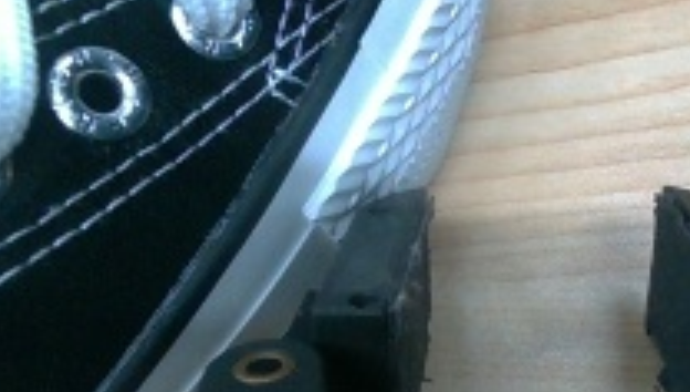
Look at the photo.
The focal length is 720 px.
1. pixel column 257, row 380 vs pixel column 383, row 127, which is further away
pixel column 383, row 127
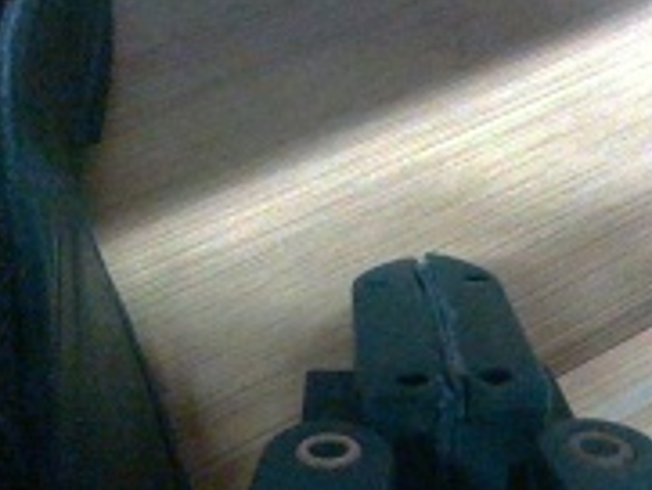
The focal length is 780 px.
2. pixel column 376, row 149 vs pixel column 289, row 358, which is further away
pixel column 376, row 149
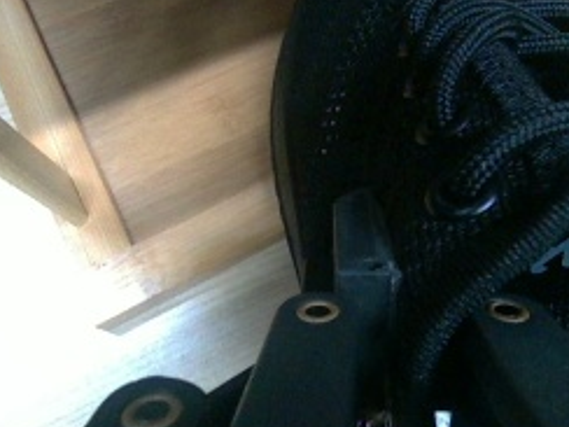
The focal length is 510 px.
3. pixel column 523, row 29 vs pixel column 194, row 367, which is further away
pixel column 194, row 367
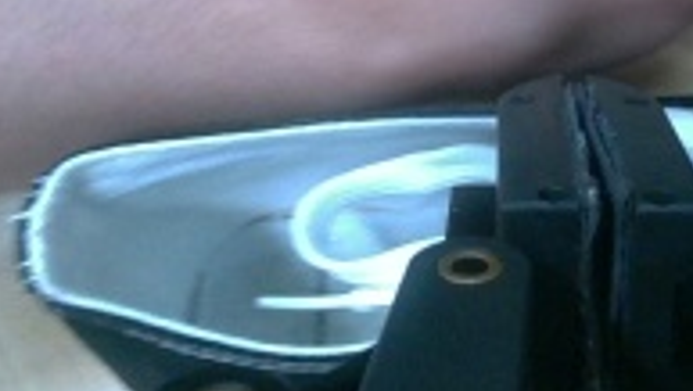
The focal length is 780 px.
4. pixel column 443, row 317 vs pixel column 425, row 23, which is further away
pixel column 425, row 23
